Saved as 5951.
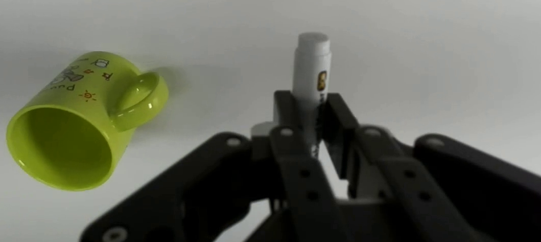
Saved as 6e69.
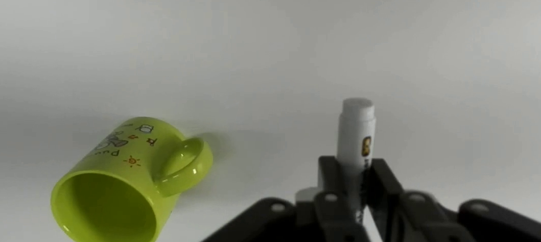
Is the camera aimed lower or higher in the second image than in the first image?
higher
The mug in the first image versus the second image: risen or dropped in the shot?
risen
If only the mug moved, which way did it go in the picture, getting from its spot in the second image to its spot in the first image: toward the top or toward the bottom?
toward the top
